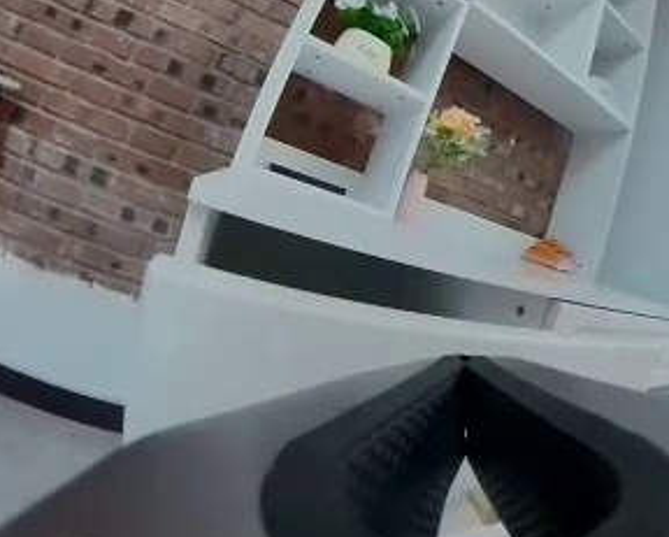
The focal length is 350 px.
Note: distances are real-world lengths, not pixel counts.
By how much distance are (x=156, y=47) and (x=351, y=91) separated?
491mm

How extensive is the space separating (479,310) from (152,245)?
816 mm

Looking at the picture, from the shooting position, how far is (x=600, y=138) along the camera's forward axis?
879mm

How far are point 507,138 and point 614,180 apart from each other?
0.39 metres

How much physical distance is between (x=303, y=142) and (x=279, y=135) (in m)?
0.06

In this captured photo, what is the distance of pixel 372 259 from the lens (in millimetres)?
301

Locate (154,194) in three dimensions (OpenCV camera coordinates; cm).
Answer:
(-44.1, -16.1, 86.0)

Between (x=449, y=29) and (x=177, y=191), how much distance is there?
73.6 cm

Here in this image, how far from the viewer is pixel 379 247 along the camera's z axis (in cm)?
29.5

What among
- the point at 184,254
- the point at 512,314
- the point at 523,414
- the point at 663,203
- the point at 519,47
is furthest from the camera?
the point at 663,203

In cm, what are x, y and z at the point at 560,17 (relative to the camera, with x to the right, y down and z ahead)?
(66.6, -78.6, 75.2)

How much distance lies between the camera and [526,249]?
105.8 cm

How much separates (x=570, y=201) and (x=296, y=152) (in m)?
0.90

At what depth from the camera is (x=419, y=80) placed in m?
0.66

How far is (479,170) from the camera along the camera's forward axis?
3.403 feet

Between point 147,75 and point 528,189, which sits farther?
point 528,189

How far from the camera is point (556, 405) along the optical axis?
0.06m

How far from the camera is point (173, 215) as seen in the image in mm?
884

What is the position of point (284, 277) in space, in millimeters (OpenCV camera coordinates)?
(-39, 8, 294)

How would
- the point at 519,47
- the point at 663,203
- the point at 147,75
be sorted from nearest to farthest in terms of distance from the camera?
the point at 519,47, the point at 147,75, the point at 663,203

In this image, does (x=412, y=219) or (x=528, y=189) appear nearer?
(x=412, y=219)

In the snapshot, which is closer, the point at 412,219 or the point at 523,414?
the point at 523,414

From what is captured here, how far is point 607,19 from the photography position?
0.68 meters
